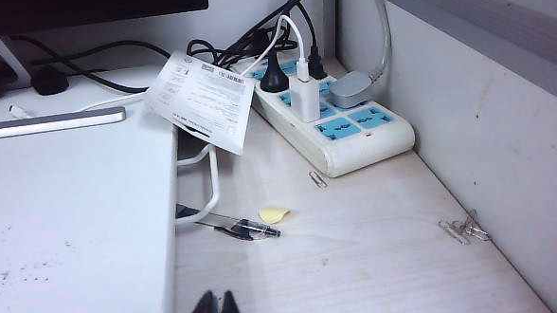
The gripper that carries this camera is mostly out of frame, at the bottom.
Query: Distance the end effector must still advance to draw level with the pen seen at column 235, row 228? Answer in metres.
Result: Roughly 0.210 m.
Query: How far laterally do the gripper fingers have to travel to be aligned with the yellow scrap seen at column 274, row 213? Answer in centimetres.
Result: Right by 1.8 cm.
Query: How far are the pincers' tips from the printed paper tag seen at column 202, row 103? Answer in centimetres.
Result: Roughly 37.0 cm.
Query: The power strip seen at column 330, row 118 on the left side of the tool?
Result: No.
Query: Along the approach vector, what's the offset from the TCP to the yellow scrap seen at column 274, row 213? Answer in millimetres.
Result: Roughly 227 mm.
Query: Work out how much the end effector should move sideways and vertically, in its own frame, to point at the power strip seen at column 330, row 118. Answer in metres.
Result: Right by 0.077 m; down by 0.146 m.
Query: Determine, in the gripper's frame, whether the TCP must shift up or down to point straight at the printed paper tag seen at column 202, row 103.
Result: Down.
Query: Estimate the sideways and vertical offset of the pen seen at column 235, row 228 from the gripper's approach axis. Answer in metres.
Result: Left by 0.016 m; down by 0.184 m.
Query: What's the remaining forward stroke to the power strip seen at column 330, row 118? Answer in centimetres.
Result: Roughly 33.7 cm.
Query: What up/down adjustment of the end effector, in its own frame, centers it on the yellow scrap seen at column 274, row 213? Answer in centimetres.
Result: Down by 18.3 cm.
